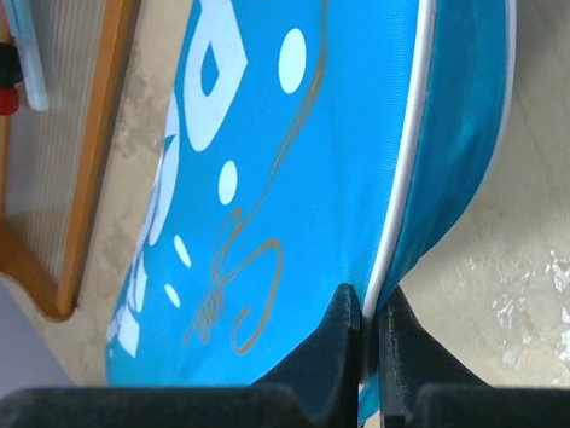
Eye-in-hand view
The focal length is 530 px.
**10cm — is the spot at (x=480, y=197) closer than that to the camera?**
no

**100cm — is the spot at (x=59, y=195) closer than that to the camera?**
yes

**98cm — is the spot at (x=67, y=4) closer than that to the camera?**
yes

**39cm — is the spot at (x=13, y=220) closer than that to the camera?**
no

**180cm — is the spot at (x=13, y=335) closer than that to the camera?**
yes

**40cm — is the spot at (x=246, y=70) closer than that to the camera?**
yes

